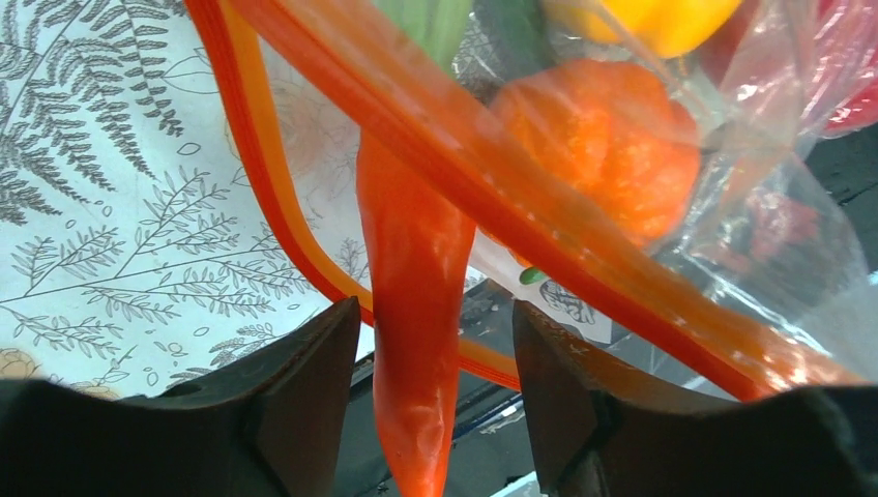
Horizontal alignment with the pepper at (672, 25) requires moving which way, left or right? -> Right
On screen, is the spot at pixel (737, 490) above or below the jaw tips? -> Below
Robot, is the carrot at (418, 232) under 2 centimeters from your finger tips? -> No
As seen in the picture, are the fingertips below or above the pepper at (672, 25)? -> Below
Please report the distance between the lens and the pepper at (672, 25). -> 13.2 centimeters
